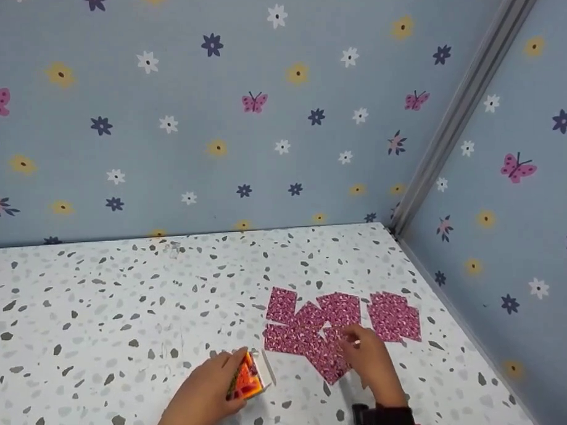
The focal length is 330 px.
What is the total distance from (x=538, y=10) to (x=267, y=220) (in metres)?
0.67

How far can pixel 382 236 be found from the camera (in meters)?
0.94

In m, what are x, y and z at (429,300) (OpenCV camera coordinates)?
(0.337, 0.205, 0.782)

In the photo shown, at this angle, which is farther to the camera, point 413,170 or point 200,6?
point 413,170

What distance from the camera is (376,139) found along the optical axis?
80.5cm

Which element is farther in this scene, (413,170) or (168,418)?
(413,170)

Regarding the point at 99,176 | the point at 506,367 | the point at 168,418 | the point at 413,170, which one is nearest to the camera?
the point at 168,418

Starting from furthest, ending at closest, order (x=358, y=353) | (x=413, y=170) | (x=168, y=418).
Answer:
(x=413, y=170) > (x=358, y=353) > (x=168, y=418)

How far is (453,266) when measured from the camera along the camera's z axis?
2.772ft

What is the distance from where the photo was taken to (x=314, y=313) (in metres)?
0.70

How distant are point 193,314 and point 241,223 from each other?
27.6 centimetres

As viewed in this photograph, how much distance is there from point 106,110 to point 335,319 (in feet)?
2.02

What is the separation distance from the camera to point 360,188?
88.3 cm

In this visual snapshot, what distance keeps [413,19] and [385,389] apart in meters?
0.65

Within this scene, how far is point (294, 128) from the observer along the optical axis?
720mm

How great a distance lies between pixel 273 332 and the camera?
0.64 m

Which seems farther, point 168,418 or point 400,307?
point 400,307

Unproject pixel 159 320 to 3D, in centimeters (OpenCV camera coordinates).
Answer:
(-24.3, 21.2, 61.8)

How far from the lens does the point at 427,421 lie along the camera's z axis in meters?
0.57

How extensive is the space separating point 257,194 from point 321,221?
0.22 meters

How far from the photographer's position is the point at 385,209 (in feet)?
3.17

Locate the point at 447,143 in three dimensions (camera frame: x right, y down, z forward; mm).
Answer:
(393, -165, 823)

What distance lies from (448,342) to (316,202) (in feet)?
1.40
